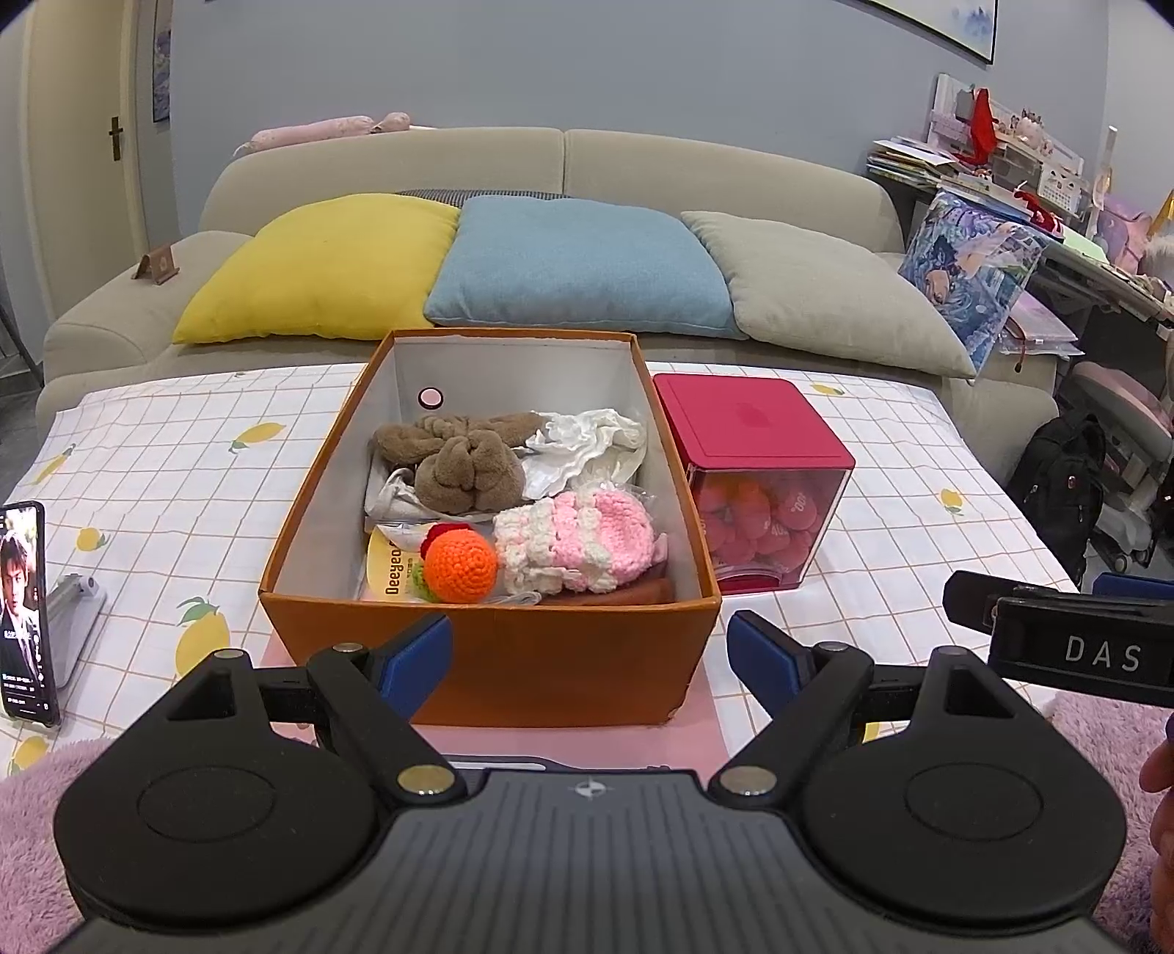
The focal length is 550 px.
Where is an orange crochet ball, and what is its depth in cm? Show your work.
Location: (461, 567)
Edge pixels: (423, 563), (498, 563)
Size in the image = 498 - 423 = 75 px
Real size: about 4.2 cm
Distance from the camera = focal length * real size / size in the image = 550 * 4.2 / 75 = 30.8 cm
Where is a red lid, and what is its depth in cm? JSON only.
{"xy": [761, 423], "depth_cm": 35.6}
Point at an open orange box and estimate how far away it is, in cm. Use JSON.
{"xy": [500, 654], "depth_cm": 24.7}
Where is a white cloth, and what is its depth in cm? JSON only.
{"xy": [588, 448], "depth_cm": 39.5}
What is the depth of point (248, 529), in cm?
39.8
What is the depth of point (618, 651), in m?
0.251
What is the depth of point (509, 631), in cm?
23.7
